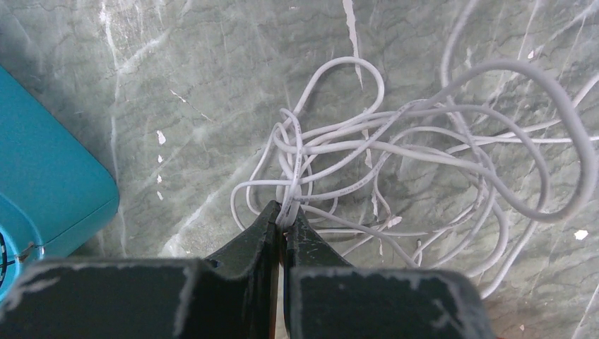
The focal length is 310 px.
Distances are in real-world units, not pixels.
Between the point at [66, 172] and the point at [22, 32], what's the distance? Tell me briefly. ~67 mm
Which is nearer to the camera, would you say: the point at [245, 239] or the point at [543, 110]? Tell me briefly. Should be the point at [245, 239].
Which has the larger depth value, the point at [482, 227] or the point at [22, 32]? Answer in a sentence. The point at [482, 227], it's more distant.
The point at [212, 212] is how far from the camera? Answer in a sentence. The depth is 162 mm.
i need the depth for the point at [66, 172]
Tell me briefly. Roughly 129 mm.
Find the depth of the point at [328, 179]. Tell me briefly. Close to 159 mm.
